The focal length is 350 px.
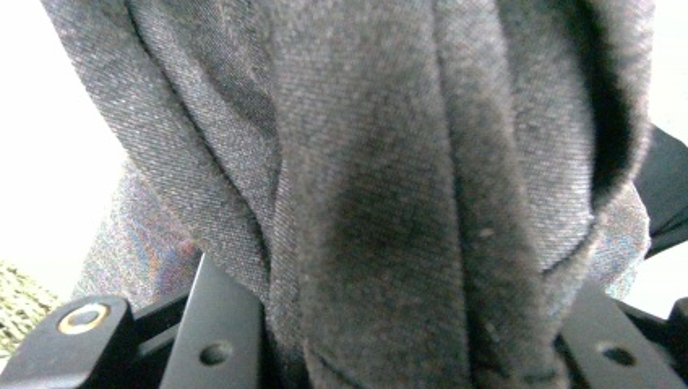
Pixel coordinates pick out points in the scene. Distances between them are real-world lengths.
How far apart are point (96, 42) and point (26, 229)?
6.42 inches

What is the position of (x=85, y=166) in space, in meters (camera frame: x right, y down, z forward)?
(-0.134, -0.015, 0.181)

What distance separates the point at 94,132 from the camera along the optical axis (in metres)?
0.182

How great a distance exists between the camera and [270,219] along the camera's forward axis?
0.235 feet

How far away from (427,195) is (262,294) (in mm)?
41

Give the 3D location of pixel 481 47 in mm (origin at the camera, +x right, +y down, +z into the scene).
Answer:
(22, -23, 55)

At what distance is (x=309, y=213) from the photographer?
0.198 feet

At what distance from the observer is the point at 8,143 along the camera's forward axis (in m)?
0.179

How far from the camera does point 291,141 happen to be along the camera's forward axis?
2.41 inches

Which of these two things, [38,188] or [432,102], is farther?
[38,188]

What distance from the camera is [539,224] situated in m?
0.061

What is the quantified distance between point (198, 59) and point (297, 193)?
3.7 cm

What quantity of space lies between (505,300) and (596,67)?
4.3cm

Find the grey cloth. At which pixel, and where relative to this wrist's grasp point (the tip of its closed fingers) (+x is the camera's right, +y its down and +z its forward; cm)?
(390, 201), offset (-0.2, -0.6, -5.7)

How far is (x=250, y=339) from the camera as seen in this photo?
64 mm

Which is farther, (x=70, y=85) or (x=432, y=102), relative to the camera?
(x=70, y=85)

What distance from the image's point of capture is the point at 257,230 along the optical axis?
0.074 m
